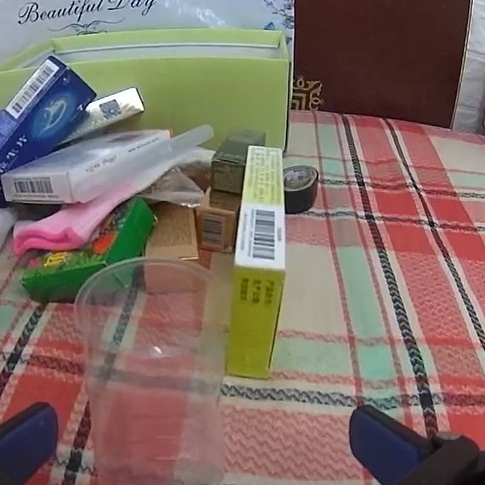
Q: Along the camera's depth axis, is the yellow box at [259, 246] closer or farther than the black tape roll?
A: closer
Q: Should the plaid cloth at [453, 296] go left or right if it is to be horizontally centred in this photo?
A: left
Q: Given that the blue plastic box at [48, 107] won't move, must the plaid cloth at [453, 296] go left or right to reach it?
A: left
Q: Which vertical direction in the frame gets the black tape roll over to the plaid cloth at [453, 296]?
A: down
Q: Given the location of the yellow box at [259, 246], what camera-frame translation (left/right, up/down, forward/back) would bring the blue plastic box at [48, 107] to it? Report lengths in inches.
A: 4.8 to the right, then 4.0 down, then 3.2 back
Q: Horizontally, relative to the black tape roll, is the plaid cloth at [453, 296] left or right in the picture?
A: right
